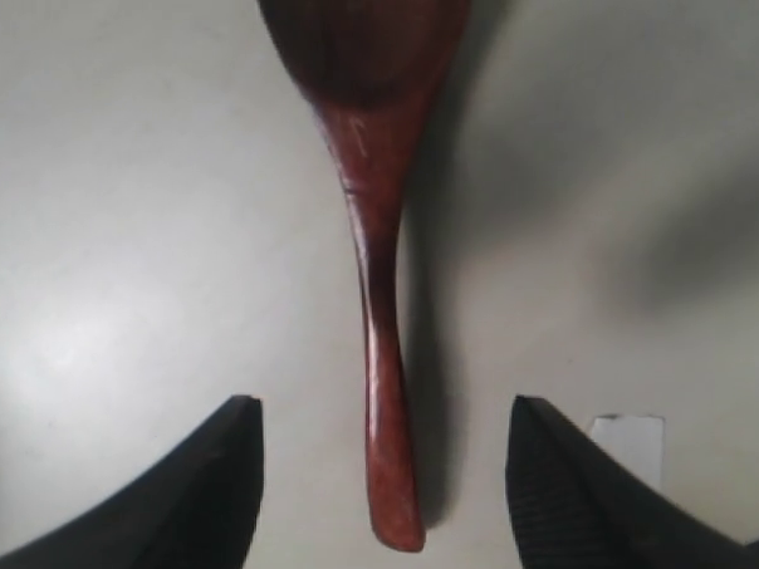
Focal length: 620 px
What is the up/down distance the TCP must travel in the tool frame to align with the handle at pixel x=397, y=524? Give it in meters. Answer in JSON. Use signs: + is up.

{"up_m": -0.049}

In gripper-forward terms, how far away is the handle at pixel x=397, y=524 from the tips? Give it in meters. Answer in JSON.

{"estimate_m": 0.032}

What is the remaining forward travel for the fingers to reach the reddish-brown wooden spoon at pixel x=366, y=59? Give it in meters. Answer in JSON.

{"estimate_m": 0.015}

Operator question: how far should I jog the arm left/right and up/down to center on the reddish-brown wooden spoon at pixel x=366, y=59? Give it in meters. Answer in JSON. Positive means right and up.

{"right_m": -0.004, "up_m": 0.069}

